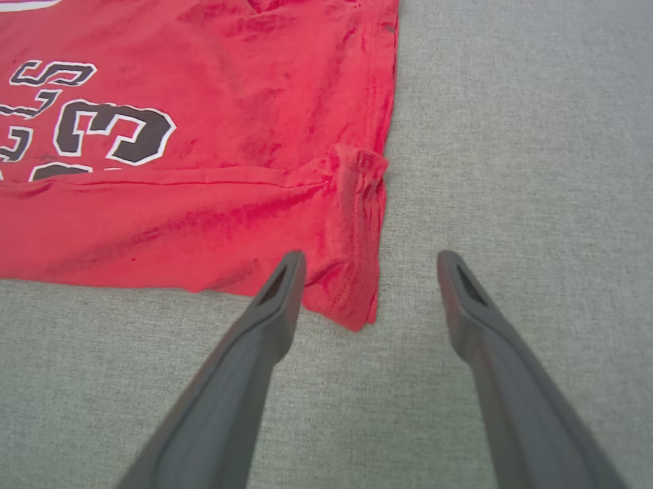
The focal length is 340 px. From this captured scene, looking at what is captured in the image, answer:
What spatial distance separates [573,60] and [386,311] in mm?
223

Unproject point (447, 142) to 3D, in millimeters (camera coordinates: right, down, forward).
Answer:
(73, -62, 195)

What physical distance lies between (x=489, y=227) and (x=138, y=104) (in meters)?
0.23

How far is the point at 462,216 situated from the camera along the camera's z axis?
17.7 cm

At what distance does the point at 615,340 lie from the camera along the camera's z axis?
146mm

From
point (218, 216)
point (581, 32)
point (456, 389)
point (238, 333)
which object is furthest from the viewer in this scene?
point (581, 32)

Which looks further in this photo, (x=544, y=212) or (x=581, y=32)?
(x=581, y=32)

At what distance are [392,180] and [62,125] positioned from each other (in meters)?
0.22

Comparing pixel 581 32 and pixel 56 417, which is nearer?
pixel 56 417

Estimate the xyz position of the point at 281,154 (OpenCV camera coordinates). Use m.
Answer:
(-0.026, -0.053, 0.201)

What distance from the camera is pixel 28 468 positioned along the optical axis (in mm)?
173

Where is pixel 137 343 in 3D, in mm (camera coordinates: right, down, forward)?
(-95, 50, 180)

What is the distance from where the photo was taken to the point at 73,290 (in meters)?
0.19

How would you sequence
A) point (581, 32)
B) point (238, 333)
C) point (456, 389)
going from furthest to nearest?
point (581, 32)
point (456, 389)
point (238, 333)

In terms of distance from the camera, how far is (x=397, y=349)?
160 mm

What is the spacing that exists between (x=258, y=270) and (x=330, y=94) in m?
0.12

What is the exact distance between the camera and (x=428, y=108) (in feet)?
0.68

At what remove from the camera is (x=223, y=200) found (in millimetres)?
186

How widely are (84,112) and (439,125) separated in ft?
0.76

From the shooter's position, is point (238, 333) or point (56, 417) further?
point (56, 417)

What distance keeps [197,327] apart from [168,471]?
0.13 meters

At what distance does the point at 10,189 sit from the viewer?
0.22 meters

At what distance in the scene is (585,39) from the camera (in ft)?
0.72
